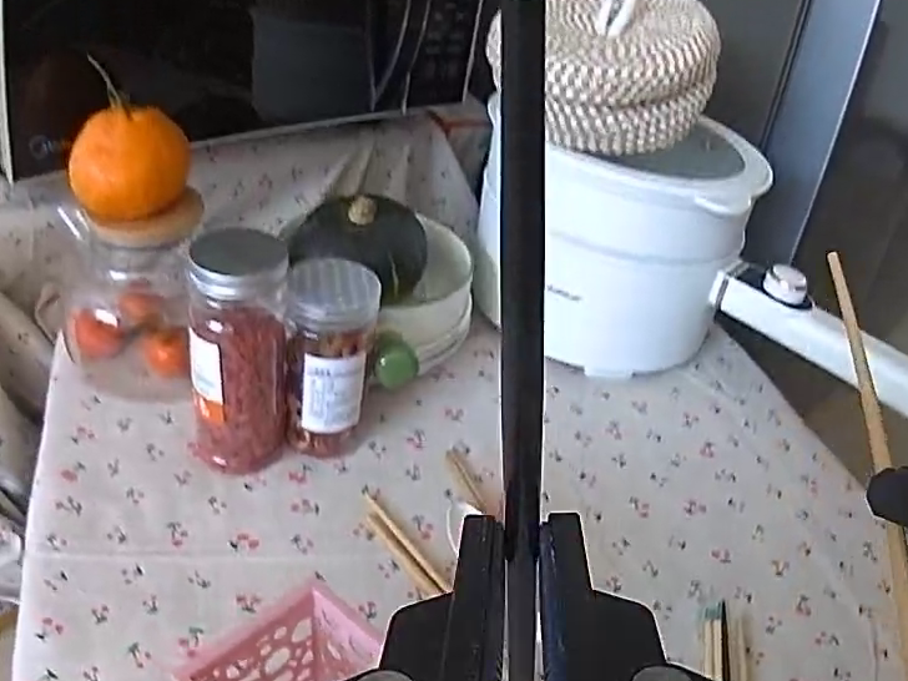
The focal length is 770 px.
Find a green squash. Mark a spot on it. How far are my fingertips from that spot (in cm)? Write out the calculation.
Where the fingertips would meet: pixel (521, 543), depth ≈ 13.1 cm
Green squash: pixel (369, 231), depth ≈ 54.4 cm
Ahead = object depth − fingertip depth = 54.4 − 13.1 = 41.3 cm
Right of the fingertips ≈ -11.1 cm
Down from the fingertips ≈ -11.7 cm
Total distance = √(ahead² + right² + down²) = √(41.3² + (-11.1)² + (-11.7)²) = 44.3 cm
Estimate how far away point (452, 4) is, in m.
0.673
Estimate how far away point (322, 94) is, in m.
0.648
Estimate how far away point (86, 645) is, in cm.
33.5
